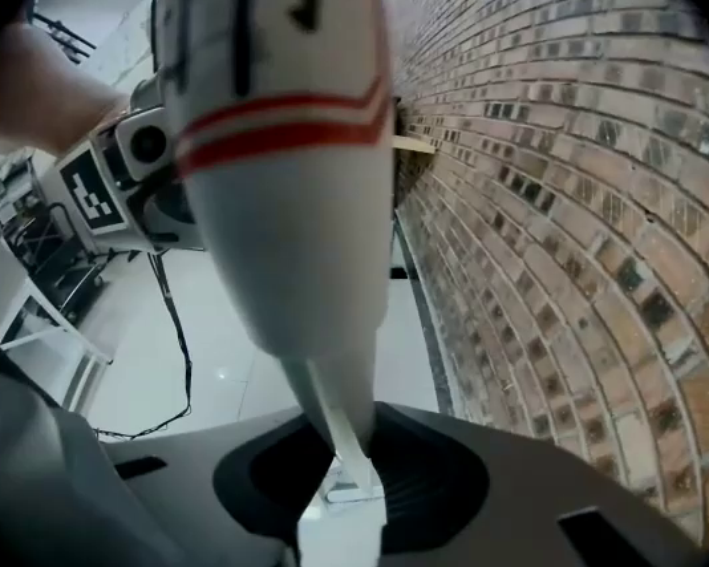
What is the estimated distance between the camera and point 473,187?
0.595 metres

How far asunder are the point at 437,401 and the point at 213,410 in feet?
2.935

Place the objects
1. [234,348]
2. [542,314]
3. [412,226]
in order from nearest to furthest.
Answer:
1. [542,314]
2. [234,348]
3. [412,226]

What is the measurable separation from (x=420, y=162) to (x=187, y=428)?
1.776 meters

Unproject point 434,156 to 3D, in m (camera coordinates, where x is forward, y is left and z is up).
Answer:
(0.911, -0.407, 0.662)

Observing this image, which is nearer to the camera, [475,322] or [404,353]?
[475,322]

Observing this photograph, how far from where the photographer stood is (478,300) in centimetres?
55.6

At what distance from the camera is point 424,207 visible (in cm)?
106.9

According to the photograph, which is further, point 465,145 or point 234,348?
point 234,348

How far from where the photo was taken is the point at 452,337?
27.06 inches

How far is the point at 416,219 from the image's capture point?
119.2cm

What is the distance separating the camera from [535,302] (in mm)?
344

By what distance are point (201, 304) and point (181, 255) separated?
69.8cm

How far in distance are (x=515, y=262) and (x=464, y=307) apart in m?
0.258

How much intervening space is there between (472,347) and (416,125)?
144.0 centimetres

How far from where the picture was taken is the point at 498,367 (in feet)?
1.407

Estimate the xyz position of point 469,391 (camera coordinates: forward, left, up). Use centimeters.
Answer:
(53.1, -36.8, -33.6)

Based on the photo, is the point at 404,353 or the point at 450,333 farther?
the point at 404,353

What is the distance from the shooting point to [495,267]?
0.486 metres

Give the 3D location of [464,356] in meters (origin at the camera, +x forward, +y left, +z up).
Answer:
(0.595, -0.370, -0.240)

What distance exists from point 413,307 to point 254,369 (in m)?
0.835

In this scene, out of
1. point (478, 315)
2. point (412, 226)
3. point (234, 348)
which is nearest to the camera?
point (478, 315)

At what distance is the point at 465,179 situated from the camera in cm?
64.2
